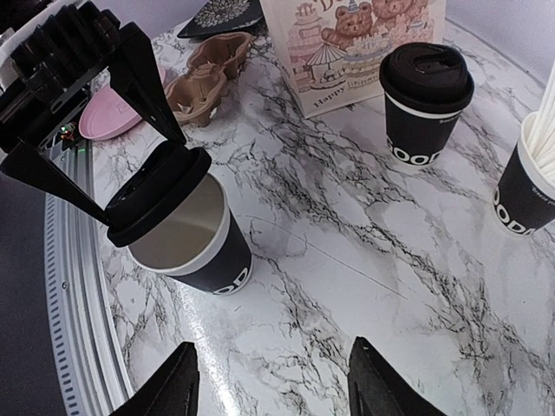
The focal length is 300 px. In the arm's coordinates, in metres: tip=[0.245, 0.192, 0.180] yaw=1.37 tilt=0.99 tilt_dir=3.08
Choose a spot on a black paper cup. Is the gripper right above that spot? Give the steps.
Black paper cup: pixel (525, 194)
Going straight down, the gripper lands at: (313, 359)
Gap right in the image ≈ 0.198 m
Gap up in the image ≈ 0.099 m
Image right, in the arm's axes = (cos(yaw), sin(yaw)) = (cos(1.37), sin(1.37)) = (0.199, 0.980)
Image up, in the arm's axes = (-sin(yaw), cos(yaw)) = (-0.980, 0.199)
Move = gap right × image right + gap up × image up = 0.198 × (0.199, 0.980) + 0.099 × (-0.980, 0.199) = (-0.058, 0.214) m
Target = tip + move = (0.245, 0.192) + (-0.058, 0.214) = (0.187, 0.406) m
Distance to move = √((-0.058)² + 0.214²) = 0.222 m
Lined up (within 0.02 m)? 0.222 ≥ 0.02, so no
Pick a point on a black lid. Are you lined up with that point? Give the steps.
Black lid: pixel (425, 75)
Going straight down, the gripper lands at: (313, 359)
Gap right in the image ≈ 0.122 m
Gap up in the image ≈ 0.195 m
Image right, in the arm's axes = (cos(yaw), sin(yaw)) = (cos(1.37), sin(1.37)) = (0.199, 0.980)
Image up, in the arm's axes = (-sin(yaw), cos(yaw)) = (-0.980, 0.199)
Move = gap right × image right + gap up × image up = 0.122 × (0.199, 0.980) + 0.195 × (-0.980, 0.199) = (-0.167, 0.158) m
Target = tip + move = (0.245, 0.192) + (-0.167, 0.158) = (0.078, 0.350) m
Distance to move = √((-0.167)² + 0.158²) = 0.230 m
Lined up (within 0.02 m)? 0.230 ≥ 0.02, so no
